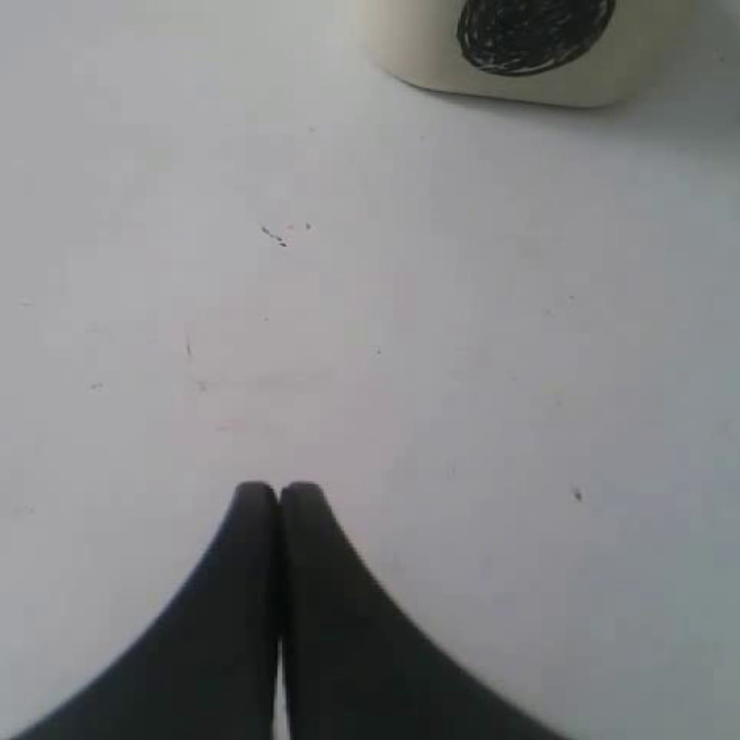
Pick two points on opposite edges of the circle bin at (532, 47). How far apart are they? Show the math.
True span: about 14.7 cm
Edges: (372, 53), (669, 53)
Apparent span = 669 - 372 = 297 px
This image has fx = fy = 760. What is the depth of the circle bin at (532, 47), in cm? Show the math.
Depth = focal length * true span / apparent span = 760 * 14.7 / 297 = 37.6 cm
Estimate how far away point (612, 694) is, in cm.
21.7
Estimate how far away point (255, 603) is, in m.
0.082
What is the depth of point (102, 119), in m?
0.353
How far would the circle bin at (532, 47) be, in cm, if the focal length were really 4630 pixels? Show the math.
Depth = focal length * true span / apparent span = 4630 * 14.7 / 297 = 229.2 cm
